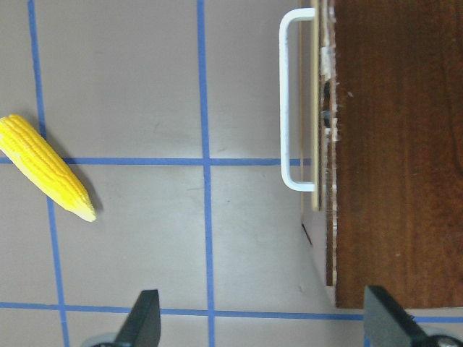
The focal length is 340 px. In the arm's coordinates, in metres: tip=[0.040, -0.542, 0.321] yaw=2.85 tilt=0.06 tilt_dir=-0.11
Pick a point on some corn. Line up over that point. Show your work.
Corn: at (27, 150)
Spot straight below the gripper: (257, 186)
Offset right in the picture ≈ -0.313 m
Offset up in the picture ≈ 0.061 m
Picture right, in the arm's axes = (cos(yaw), sin(yaw)) = (cos(2.85), sin(2.85)) = (-0.958, 0.287)
Picture up, in the arm's axes = (-sin(yaw), cos(yaw)) = (-0.287, -0.958)
Move = offset right * picture right + offset up * picture up = -0.313 * (-0.958, 0.287) + 0.061 * (-0.287, -0.958) = (0.282, -0.148) m
Goal = tip + move = (0.040, -0.542) + (0.282, -0.148) = (0.322, -0.690) m
Length of the move = sqrt(0.282^2 + (-0.148)^2) = 0.318 m
Lined up before moving (within 0.02 m)? 0.318 >= 0.02, so no
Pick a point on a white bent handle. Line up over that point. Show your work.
White bent handle: at (298, 14)
Spot straight below the gripper: (257, 186)
Offset right in the picture ≈ 0.039 m
Offset up in the picture ≈ 0.181 m
Picture right, in the arm's axes = (cos(yaw), sin(yaw)) = (cos(2.85), sin(2.85)) = (-0.958, 0.287)
Picture up, in the arm's axes = (-sin(yaw), cos(yaw)) = (-0.287, -0.958)
Move = offset right * picture right + offset up * picture up = 0.039 * (-0.958, 0.287) + 0.181 * (-0.287, -0.958) = (-0.089, -0.162) m
Goal = tip + move = (0.040, -0.542) + (-0.089, -0.162) = (-0.049, -0.704) m
Length of the move = sqrt((-0.089)^2 + (-0.162)^2) = 0.185 m
Lined up before moving (within 0.02 m)? 0.185 >= 0.02, so no
